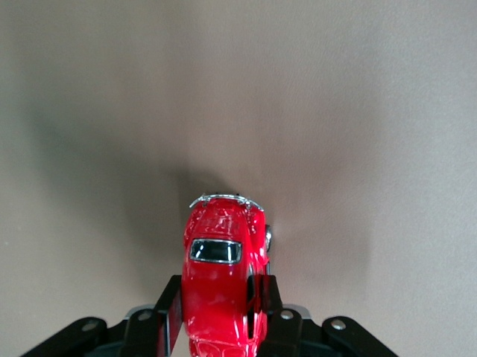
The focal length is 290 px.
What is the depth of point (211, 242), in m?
0.130
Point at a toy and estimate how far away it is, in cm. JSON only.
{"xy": [227, 234], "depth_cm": 13.1}
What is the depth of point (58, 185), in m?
0.196
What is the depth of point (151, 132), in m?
0.168
